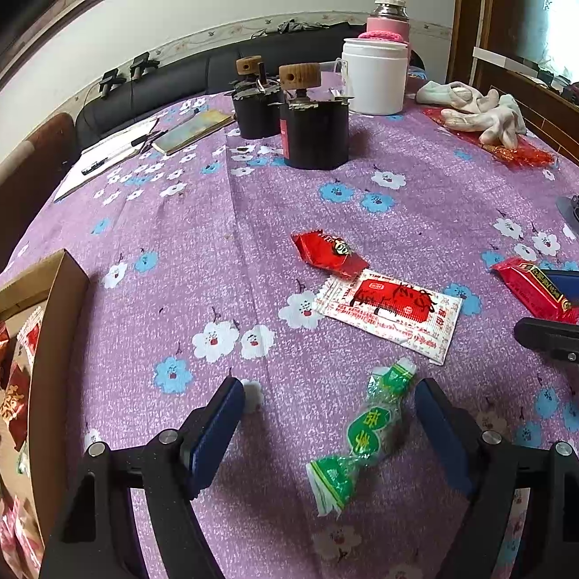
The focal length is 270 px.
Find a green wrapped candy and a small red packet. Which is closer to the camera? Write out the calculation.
Green wrapped candy: pixel (363, 434), depth: about 9.5 cm
Small red packet: pixel (329, 253), depth: about 14.5 cm
Compare the depths: 9.5 < 14.5
Answer: green wrapped candy
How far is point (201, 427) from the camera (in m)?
0.08
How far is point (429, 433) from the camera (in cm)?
9.5
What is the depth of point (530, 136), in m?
0.28
